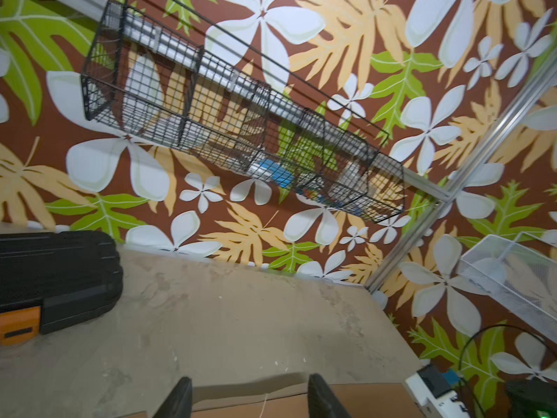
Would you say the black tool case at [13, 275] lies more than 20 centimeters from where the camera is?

yes

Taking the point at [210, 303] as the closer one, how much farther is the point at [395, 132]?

about 13.2 centimeters

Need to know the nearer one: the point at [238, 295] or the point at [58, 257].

the point at [58, 257]

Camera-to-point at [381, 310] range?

about 77.5 centimeters

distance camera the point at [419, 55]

about 51.2 centimeters

